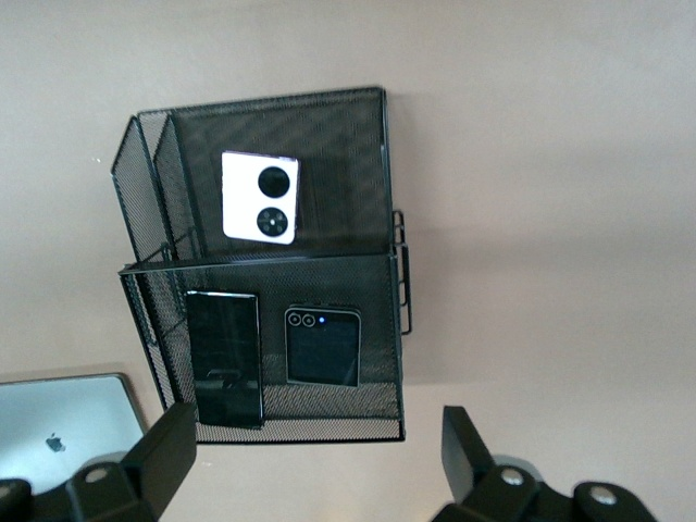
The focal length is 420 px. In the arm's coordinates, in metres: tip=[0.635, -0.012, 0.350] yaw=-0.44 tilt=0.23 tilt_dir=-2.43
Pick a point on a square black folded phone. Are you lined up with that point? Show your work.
Square black folded phone: at (322, 346)
Going straight down, the gripper lands at: (357, 257)
Offset right in the picture: about -0.035 m
Offset up in the picture: about -0.095 m
Picture right, in the arm's axes = (cos(yaw), sin(yaw)) = (cos(-0.44), sin(-0.44)) = (0.905, -0.426)
Picture up, in the arm's axes = (-sin(yaw), cos(yaw)) = (0.426, 0.905)
Move = offset right * picture right + offset up * picture up = -0.035 * (0.905, -0.426) + (-0.095) * (0.426, 0.905) = (-0.072, -0.071) m
New position = tip + move = (0.635, -0.012) + (-0.072, -0.071) = (0.563, -0.083) m
Distance to move = sqrt((-0.072)^2 + (-0.071)^2) = 0.101 m
Lined up (within 0.02 m)? 0.101 >= 0.02, so no
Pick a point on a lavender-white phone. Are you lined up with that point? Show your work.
Lavender-white phone: at (260, 198)
Going straight down, the gripper lands at: (357, 257)
Offset right in the picture: about -0.102 m
Offset up in the picture: about 0.036 m
Picture right, in the arm's axes = (cos(yaw), sin(yaw)) = (cos(-0.44), sin(-0.44)) = (0.905, -0.426)
Picture up, in the arm's axes = (-sin(yaw), cos(yaw)) = (0.426, 0.905)
Move = offset right * picture right + offset up * picture up = -0.102 * (0.905, -0.426) + 0.036 * (0.426, 0.905) = (-0.077, 0.076) m
New position = tip + move = (0.635, -0.012) + (-0.077, 0.076) = (0.558, 0.064) m
Distance to move = sqrt((-0.077)^2 + 0.076^2) = 0.108 m
Lined up (within 0.02 m)? 0.108 >= 0.02, so no
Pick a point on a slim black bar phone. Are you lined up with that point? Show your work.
Slim black bar phone: at (224, 358)
Going straight down, the gripper lands at: (357, 257)
Offset right in the picture: about -0.136 m
Offset up in the picture: about -0.116 m
Picture right, in the arm's axes = (cos(yaw), sin(yaw)) = (cos(-0.44), sin(-0.44)) = (0.905, -0.426)
Picture up, in the arm's axes = (-sin(yaw), cos(yaw)) = (0.426, 0.905)
Move = offset right * picture right + offset up * picture up = -0.136 * (0.905, -0.426) + (-0.116) * (0.426, 0.905) = (-0.172, -0.047) m
New position = tip + move = (0.635, -0.012) + (-0.172, -0.047) = (0.463, -0.059) m
Distance to move = sqrt((-0.172)^2 + (-0.047)^2) = 0.178 m
Lined up (within 0.02 m)? 0.178 >= 0.02, so no
